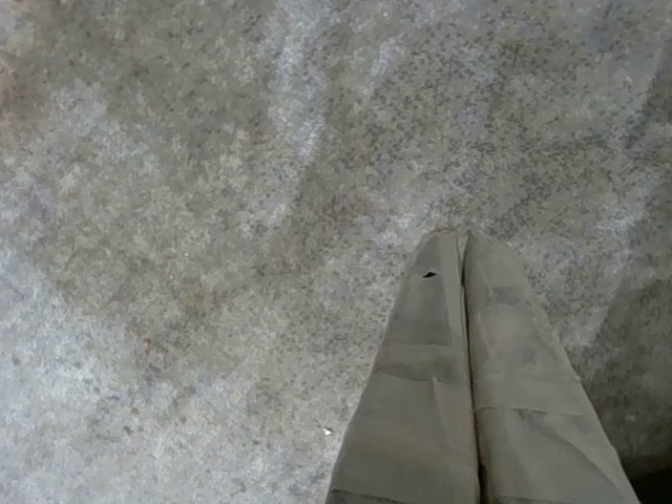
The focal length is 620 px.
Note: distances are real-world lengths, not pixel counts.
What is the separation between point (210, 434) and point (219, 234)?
178 millimetres

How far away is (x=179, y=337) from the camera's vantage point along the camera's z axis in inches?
20.58

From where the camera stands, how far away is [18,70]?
1.615 ft

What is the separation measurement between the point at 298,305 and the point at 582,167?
0.246 metres

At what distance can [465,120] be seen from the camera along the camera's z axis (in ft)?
1.489

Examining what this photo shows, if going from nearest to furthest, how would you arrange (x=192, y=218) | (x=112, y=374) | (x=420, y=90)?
1. (x=420, y=90)
2. (x=192, y=218)
3. (x=112, y=374)

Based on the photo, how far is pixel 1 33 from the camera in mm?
488

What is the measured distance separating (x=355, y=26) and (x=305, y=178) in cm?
11.6

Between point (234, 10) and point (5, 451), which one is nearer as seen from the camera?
point (234, 10)

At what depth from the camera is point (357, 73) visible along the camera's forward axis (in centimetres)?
45.7

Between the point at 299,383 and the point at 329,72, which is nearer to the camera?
the point at 329,72

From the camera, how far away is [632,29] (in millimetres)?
424

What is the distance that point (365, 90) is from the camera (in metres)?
0.459

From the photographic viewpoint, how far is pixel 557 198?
456 mm

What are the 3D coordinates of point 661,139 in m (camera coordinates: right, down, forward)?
(0.241, -0.083, 0.437)

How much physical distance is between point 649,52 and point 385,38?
0.622 ft

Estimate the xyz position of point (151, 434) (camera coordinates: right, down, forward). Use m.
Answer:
(-0.159, 0.159, 0.548)

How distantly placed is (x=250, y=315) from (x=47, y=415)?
208 mm

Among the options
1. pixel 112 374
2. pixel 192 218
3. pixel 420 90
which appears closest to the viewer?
pixel 420 90

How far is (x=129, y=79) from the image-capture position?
1.580 ft

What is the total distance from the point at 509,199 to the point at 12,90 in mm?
384

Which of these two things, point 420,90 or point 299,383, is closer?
point 420,90

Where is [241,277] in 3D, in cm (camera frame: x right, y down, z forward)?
(-7.5, 2.1, 50.4)
